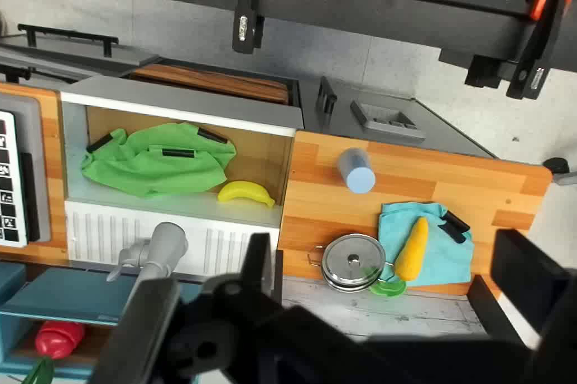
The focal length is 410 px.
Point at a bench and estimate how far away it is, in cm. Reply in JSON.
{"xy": [431, 173], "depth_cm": 61.3}
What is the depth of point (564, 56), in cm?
41.2
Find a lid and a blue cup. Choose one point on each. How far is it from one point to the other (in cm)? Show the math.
Lid: at (342, 259), depth: about 65.7 cm
Blue cup: at (356, 170), depth: about 54.4 cm
Difference across the image: about 13.6 cm
Depth difference = 65.7 - 54.4 = 11.3 cm
Straight-line distance = sqrt(difference across the image^2 + depth difference^2) = sqrt(13.6^2 + 11.3^2) = 17.7 cm
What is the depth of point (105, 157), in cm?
66.8
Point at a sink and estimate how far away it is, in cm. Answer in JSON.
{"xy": [191, 106], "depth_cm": 61.7}
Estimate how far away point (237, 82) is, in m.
0.92
